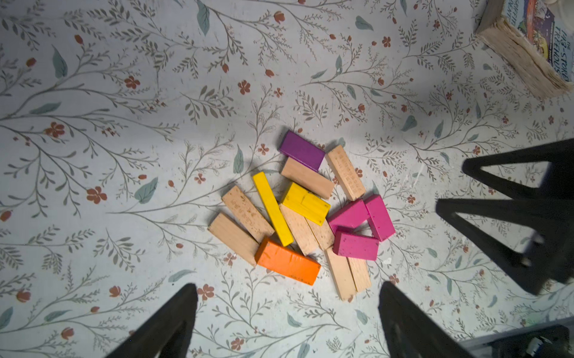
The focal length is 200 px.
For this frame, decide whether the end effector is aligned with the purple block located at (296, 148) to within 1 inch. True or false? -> True
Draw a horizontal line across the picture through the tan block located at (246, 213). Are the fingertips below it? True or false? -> True.
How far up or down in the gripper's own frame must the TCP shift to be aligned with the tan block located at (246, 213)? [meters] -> Go 0.06 meters down.
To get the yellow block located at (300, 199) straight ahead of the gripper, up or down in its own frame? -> Move the gripper down.
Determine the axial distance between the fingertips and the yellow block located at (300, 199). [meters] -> Around 0.15 meters to go.
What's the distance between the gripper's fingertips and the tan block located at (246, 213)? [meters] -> It's 0.16 meters.
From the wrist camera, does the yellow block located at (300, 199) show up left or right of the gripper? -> From what I can see, right.
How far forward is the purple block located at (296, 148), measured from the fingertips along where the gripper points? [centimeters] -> Estimated 19 centimeters.
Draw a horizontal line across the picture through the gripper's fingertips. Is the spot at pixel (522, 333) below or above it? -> The spot at pixel (522, 333) appears below the gripper's fingertips in the picture.
